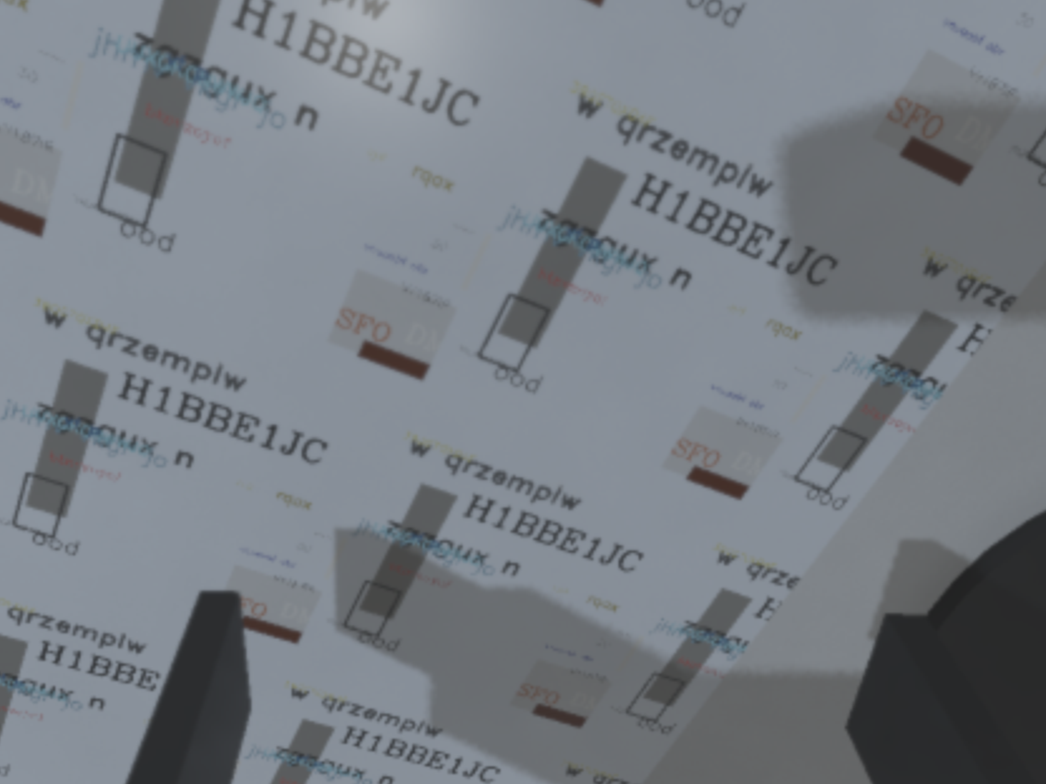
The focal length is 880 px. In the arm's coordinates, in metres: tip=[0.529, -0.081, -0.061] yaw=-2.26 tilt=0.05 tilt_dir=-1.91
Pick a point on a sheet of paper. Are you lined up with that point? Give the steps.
Sheet of paper: at (328, 295)
Spot straight below the gripper: (533, 541)
Offset right in the image: about -0.033 m
Offset up in the image: about 0.044 m
Image right, in the arm's axes = (cos(yaw), sin(yaw)) = (cos(-2.26), sin(-2.26)) = (-0.636, -0.772)
Image up, in the arm's axes = (-sin(yaw), cos(yaw)) = (0.772, -0.636)
Move = offset right * image right + offset up * image up = -0.033 * (-0.636, -0.772) + 0.044 * (0.772, -0.636) = (0.055, -0.003) m
Target = tip + move = (0.529, -0.081) + (0.055, -0.003) = (0.584, -0.084) m
Length of the move = sqrt(0.055^2 + (-0.003)^2) = 0.055 m
Lined up (within 0.02 m)? 0.055 >= 0.02, so no
